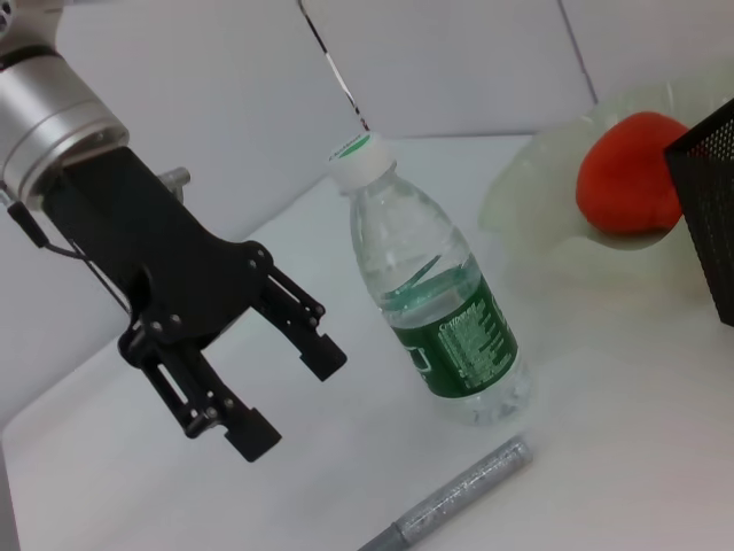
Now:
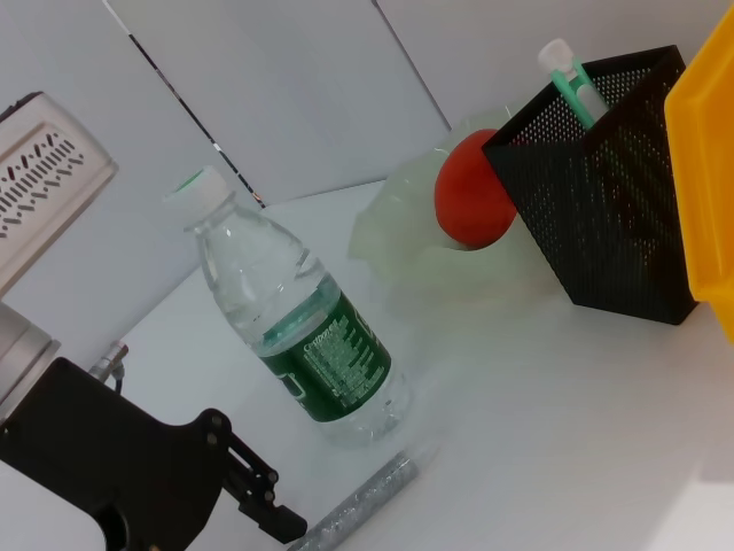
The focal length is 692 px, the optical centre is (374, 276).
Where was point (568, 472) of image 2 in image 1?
[702, 504]
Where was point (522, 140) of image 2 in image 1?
[702, 150]
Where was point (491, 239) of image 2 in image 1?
[636, 233]
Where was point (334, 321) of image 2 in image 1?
[472, 305]
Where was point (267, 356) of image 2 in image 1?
[400, 327]
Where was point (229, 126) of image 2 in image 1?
[356, 58]
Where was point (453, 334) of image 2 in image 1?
[581, 326]
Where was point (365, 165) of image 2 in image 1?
[492, 119]
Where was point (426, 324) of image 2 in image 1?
[550, 308]
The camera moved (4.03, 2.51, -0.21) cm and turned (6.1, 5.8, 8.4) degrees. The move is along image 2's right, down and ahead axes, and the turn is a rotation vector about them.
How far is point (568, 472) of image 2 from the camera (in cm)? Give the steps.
Same point in image 1: (702, 504)
Lens distortion: small
Corrected for the turn = (702, 504) rotated by (-6.1, -5.8, -8.4) degrees = (665, 530)
Disparity in x = 665 - 568 = 97 px
Pixels from centre = 665 - 374 = 291 px
Depth = (focal length × move right - pixels from centre × move ahead) / disparity = (692 × 4.03 - 291 × (-0.21)) / 97 = (2788.76 - (-61.11)) / 97 = 2849.87 / 97 = 29.4 cm
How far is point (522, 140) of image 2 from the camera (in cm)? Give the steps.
Same point in image 1: (702, 150)
Lens distortion: small
Corrected for the turn = (702, 150) rotated by (-6.1, -5.8, -8.4) degrees = (600, 189)
Disparity in x = 600 - 522 = 78 px
Pixels from centre = 600 - 374 = 226 px
Depth = (focal length × move right - pixels from centre × move ahead) / disparity = (692 × 4.03 - 226 × (-0.21)) / 78 = (2788.76 - (-47.46)) / 78 = 2836.22 / 78 = 36.4 cm
